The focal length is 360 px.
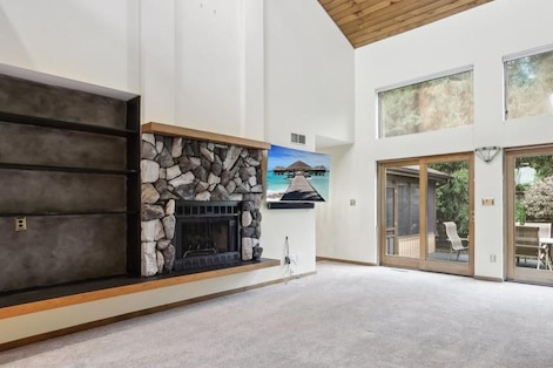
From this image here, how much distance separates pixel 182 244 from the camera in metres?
4.33

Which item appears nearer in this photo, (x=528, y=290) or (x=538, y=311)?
(x=538, y=311)

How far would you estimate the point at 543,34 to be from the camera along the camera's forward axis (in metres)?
5.01

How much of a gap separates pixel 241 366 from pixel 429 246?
469 centimetres

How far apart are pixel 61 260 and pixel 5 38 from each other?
2057mm

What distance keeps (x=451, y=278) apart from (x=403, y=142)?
2.58 metres

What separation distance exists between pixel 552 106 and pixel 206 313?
555cm

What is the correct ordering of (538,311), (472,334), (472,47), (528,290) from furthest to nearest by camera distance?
1. (472,47)
2. (528,290)
3. (538,311)
4. (472,334)

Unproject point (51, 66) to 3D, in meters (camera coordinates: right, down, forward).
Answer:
(-2.05, -1.07, 3.59)

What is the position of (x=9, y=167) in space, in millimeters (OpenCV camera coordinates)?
(-2297, -134, 3366)

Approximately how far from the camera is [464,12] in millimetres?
5834

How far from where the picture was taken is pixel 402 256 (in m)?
6.61

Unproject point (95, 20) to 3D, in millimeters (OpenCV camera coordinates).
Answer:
(-1774, -1614, 3861)

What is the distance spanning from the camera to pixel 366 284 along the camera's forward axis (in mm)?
5268

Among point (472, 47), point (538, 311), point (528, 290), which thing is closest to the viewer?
point (538, 311)

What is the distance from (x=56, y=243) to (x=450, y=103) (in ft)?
19.7

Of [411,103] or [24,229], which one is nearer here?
[24,229]

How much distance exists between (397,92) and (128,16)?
474 centimetres

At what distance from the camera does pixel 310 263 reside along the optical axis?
19.9 ft

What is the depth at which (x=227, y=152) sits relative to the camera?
4.75 m

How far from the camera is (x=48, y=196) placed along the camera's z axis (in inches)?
147

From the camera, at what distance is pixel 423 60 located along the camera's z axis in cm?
631

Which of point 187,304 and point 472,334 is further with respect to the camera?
point 187,304
